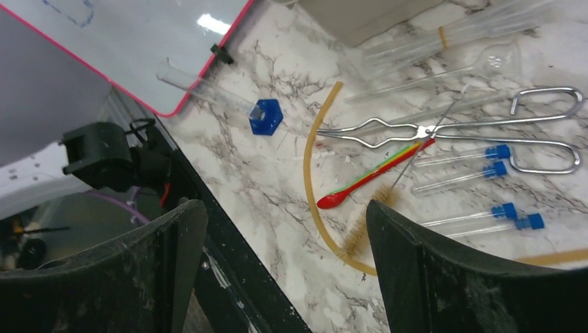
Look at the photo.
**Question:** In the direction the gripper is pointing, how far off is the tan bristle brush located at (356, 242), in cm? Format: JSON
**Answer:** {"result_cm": 6.9}

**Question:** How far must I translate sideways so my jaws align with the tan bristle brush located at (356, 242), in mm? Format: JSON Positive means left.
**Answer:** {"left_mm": -72}

